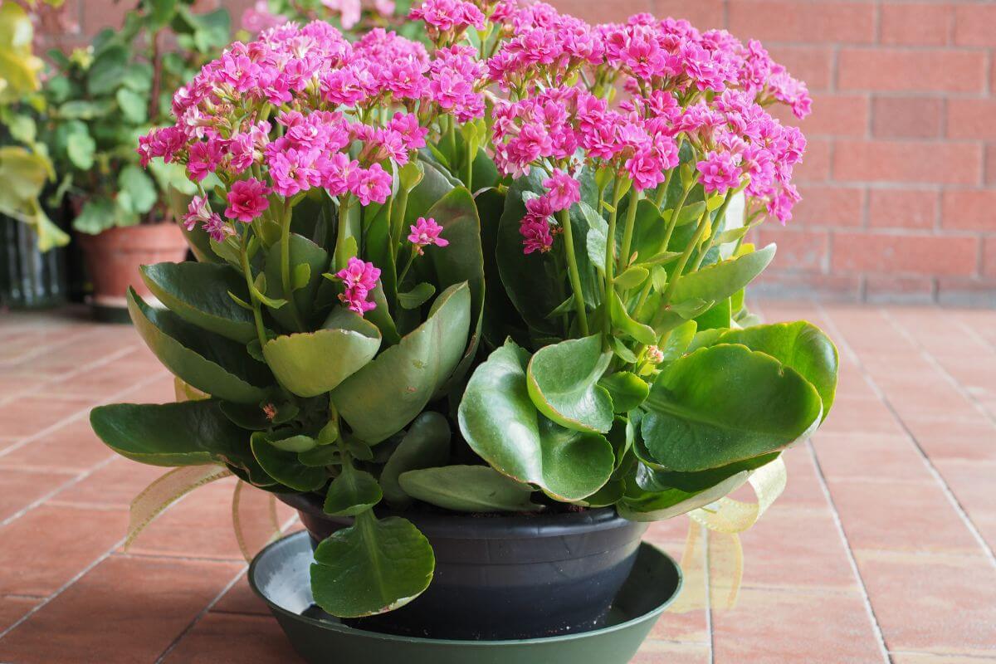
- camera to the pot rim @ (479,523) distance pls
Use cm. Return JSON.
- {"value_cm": 85.9}
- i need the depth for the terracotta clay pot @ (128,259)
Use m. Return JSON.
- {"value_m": 2.210}
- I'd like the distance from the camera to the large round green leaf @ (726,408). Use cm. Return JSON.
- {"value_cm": 85.3}
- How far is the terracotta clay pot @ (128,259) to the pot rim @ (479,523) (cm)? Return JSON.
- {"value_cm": 144.5}
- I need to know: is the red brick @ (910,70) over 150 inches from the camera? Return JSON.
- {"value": false}
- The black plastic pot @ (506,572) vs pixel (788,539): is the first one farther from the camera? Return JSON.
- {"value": false}
